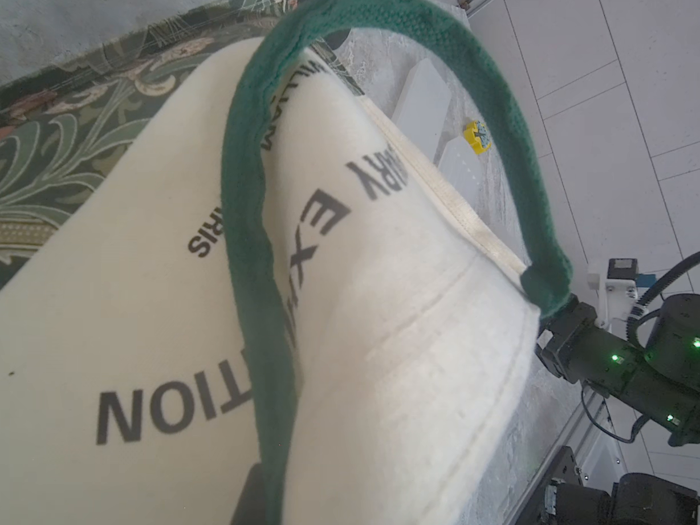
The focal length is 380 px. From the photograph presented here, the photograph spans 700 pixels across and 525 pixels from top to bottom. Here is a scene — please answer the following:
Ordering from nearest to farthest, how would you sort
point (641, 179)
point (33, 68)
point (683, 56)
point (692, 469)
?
point (33, 68)
point (683, 56)
point (641, 179)
point (692, 469)

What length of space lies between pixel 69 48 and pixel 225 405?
0.939ft

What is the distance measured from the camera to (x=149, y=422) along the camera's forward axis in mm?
102

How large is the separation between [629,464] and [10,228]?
43.01 inches

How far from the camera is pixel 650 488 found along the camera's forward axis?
0.534 m

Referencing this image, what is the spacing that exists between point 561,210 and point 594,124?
0.510 feet

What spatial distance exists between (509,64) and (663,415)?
2.106 feet

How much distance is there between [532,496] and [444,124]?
51.0 cm

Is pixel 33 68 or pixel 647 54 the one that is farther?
pixel 647 54

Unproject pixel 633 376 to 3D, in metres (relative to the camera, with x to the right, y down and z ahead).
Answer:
(0.295, 0.113, 0.464)

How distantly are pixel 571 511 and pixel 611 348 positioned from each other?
233 millimetres

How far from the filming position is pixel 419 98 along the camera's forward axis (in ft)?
1.872

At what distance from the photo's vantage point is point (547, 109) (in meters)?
0.805

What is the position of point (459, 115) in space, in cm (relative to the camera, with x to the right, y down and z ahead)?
(17.1, -22.5, 65.9)

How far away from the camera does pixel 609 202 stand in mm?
783

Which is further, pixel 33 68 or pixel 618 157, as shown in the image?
pixel 618 157

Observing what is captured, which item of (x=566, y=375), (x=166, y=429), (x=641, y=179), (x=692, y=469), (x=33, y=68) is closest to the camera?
(x=166, y=429)

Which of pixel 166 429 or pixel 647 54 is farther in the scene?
pixel 647 54

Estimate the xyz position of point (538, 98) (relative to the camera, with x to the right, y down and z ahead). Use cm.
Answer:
(35.7, -29.8, 81.1)

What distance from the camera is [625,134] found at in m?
0.739

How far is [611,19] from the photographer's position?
2.323 feet

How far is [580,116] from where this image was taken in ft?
2.540

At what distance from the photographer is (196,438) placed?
0.100 m
